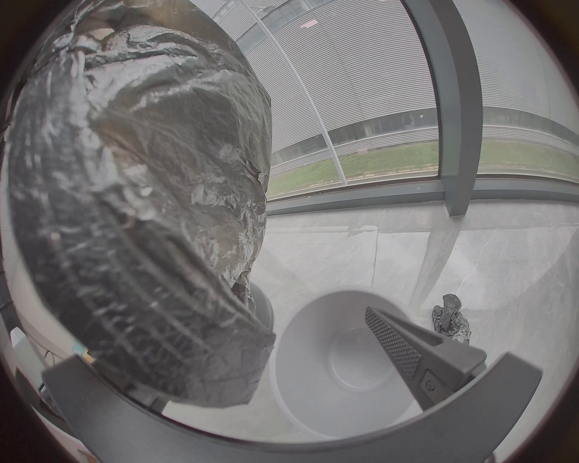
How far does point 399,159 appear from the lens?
1.555ft

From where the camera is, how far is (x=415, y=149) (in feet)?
1.376

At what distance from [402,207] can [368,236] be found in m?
0.187

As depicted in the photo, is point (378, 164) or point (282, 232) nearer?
point (378, 164)

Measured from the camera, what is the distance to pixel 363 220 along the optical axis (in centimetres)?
57.7

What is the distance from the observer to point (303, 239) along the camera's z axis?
2.220ft

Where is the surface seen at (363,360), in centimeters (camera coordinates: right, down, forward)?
(18.4, 31.9, 29.4)

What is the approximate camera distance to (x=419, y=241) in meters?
0.405

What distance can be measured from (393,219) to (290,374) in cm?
55.9

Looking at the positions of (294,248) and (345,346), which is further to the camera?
(294,248)

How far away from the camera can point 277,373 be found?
18.9cm

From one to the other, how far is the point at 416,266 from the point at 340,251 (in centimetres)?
25.8

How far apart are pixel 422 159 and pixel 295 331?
0.674m

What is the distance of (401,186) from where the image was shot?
51.8 centimetres

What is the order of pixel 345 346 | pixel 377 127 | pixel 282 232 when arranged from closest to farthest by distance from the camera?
pixel 345 346 < pixel 377 127 < pixel 282 232

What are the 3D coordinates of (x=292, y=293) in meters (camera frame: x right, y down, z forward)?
(0.012, 0.220, 0.535)

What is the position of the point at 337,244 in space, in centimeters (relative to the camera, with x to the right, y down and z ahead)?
(18.0, 4.6, 57.4)

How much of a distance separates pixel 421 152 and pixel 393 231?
12.20 inches

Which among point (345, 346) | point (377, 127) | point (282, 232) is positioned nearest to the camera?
point (345, 346)

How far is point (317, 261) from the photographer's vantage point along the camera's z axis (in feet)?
1.867

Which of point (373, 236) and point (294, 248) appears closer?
point (373, 236)

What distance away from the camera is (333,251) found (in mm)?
563

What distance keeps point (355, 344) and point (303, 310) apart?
23.4 cm
